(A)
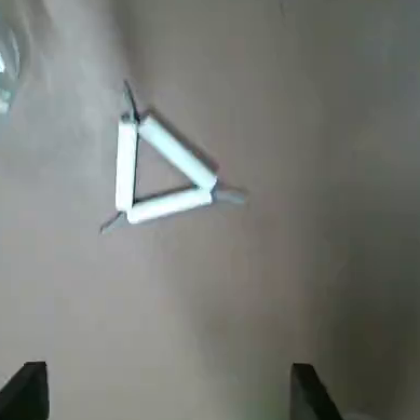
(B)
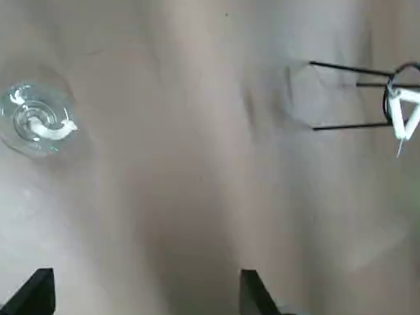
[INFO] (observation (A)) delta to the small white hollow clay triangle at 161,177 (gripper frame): left 1.4 cm / up 7.2 cm / forward 11.7 cm
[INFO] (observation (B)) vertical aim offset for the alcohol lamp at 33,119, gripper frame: up 8.4 cm
